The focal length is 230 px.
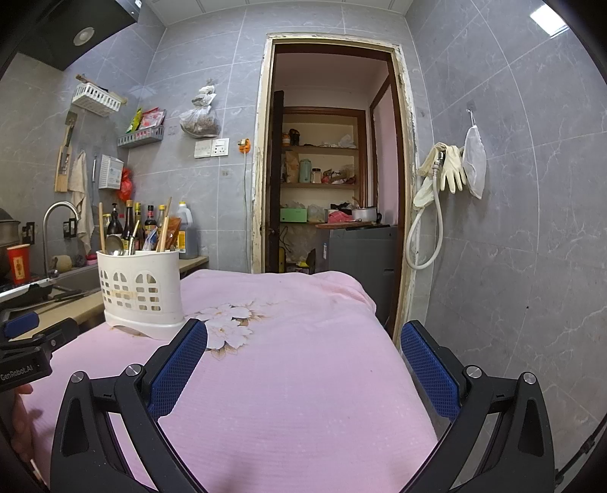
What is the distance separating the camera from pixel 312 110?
206.1 centimetres

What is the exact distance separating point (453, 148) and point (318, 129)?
1815 millimetres

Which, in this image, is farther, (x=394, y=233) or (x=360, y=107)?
(x=360, y=107)

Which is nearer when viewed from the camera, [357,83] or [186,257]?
[186,257]

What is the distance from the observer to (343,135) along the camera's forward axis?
2.225 meters

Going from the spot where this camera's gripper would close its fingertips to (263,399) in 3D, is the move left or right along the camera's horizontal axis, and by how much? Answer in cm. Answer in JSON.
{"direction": "left", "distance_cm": 3.9}

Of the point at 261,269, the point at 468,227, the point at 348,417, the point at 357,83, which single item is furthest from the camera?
the point at 357,83

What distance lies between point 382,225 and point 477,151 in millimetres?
845

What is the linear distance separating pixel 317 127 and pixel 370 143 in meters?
0.590

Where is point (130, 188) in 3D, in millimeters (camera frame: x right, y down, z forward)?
(-862, -326, 916)

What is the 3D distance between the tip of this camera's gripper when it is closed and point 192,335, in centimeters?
6.3

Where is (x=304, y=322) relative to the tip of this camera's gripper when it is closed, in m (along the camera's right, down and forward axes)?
(0.004, 0.081, 0.253)

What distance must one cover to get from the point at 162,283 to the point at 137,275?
43 millimetres

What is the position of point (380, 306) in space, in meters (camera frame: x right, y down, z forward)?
(0.518, 0.347, 1.436)

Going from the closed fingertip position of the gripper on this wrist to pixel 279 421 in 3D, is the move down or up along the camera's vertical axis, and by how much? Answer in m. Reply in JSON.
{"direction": "down", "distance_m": 0.113}

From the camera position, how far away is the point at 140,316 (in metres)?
0.282

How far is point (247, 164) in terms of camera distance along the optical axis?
3.168ft

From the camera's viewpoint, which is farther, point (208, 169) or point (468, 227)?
point (208, 169)

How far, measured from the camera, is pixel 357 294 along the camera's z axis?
1.644 feet

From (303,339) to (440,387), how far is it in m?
0.275

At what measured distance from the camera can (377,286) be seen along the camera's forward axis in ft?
4.673

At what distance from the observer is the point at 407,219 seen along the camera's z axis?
40.22 inches

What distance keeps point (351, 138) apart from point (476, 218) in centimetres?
186.4

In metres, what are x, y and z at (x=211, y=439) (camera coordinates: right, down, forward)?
(-0.074, 0.154, 0.136)

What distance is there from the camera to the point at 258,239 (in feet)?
3.333

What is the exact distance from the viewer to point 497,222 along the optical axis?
1.812ft

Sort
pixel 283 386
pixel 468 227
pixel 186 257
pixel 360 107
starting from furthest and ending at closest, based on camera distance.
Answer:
pixel 360 107, pixel 186 257, pixel 468 227, pixel 283 386
